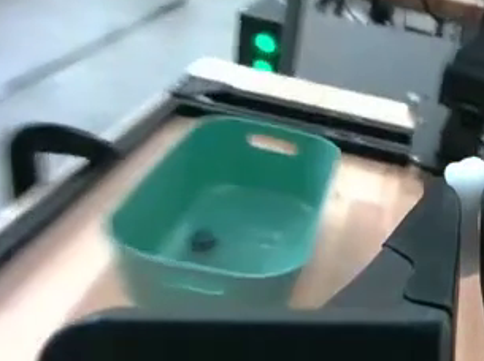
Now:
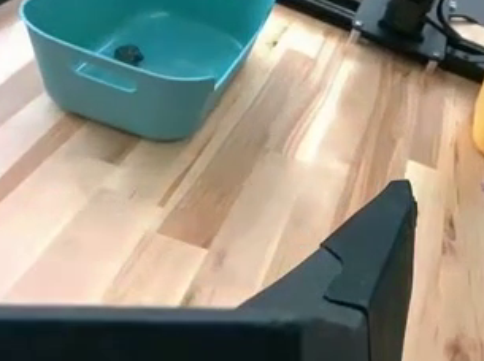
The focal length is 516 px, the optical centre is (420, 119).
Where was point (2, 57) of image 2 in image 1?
[79, 266]
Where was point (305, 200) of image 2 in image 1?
out of view
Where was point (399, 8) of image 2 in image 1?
[453, 136]
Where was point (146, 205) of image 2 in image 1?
out of view
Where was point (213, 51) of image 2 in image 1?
[283, 220]
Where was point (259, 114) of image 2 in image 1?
[340, 282]
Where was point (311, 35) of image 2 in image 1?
[370, 178]
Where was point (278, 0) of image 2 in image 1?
[332, 147]
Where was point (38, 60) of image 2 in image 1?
[122, 275]
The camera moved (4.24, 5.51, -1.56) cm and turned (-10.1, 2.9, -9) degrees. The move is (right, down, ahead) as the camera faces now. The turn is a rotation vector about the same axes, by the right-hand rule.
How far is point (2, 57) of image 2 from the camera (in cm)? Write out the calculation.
Same point in image 1: (79, 266)
Lens distortion: too large to triangulate
Depth by eye ≈ 42.8 cm
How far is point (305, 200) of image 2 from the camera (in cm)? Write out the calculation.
Same point in image 1: out of view, so can't triangulate
Depth by eye ≈ 43.8 cm
